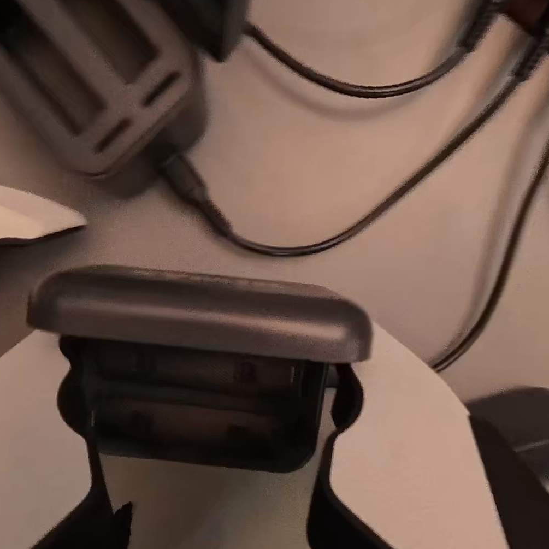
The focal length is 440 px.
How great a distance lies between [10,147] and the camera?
0.17 metres

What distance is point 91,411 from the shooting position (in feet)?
0.38

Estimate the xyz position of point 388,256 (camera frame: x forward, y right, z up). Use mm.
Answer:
(184, 42, 5)

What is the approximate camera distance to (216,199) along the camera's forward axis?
17.5 centimetres

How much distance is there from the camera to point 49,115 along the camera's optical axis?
120 millimetres

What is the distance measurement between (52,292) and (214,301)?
1.33 inches

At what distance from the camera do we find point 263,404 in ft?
0.39

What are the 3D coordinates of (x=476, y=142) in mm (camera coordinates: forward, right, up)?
(184, 71, 45)

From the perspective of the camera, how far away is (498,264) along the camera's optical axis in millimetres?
188

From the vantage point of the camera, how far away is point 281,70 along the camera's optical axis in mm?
175

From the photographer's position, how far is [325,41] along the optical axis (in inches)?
6.93

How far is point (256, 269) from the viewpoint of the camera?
0.18 meters

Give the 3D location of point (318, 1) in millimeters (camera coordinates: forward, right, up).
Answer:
(175, 13, 92)
